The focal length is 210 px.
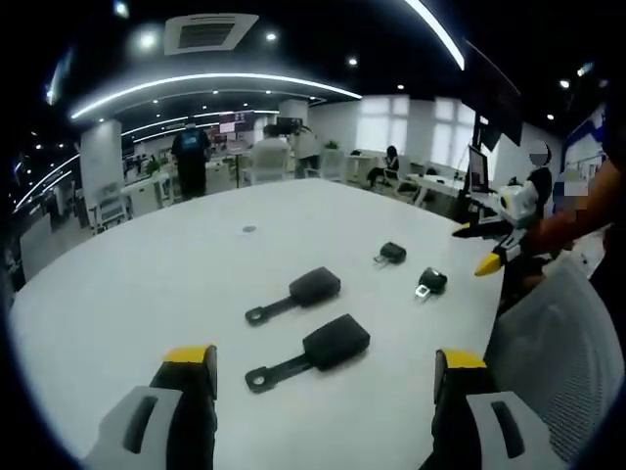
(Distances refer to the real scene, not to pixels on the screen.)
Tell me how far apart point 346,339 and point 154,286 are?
358 mm

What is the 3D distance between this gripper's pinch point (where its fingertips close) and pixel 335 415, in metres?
0.124

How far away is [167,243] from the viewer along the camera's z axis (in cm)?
45.1

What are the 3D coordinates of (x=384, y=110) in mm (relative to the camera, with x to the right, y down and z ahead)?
(1638, -3665, 4291)

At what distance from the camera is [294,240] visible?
1.633ft

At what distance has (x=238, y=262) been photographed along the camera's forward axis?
39.1cm

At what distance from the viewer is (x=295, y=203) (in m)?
0.772

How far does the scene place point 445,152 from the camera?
3.730 m

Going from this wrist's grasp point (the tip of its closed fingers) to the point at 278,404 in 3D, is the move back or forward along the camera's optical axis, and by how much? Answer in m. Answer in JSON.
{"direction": "forward", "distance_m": 0.059}

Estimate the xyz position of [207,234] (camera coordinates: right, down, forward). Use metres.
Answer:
(-0.308, -0.047, 0.503)

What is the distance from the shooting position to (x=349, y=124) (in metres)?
5.078

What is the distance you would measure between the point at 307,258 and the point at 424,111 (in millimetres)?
5260

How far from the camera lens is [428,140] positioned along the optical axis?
389.1cm

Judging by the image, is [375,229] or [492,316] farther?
[375,229]

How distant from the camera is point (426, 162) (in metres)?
4.124

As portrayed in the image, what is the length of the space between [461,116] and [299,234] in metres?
5.062

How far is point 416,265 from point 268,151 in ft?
7.781

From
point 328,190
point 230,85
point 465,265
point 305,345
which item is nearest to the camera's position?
point 305,345

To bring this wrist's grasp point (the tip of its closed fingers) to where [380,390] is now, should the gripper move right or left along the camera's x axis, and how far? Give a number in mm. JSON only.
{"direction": "right", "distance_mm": 63}

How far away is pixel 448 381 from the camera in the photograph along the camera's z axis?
0.214 feet

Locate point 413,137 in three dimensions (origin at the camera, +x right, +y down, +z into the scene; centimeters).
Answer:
(220.7, -275.2, 411.2)

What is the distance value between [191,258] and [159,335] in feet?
0.691

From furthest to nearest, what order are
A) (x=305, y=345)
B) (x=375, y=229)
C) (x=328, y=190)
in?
(x=328, y=190), (x=375, y=229), (x=305, y=345)

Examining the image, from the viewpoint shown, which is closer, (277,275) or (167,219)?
(277,275)

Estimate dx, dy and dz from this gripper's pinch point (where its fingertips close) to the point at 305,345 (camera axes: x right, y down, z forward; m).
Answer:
(-0.022, 0.052, 0.114)

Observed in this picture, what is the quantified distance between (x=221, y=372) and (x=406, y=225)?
0.637 metres
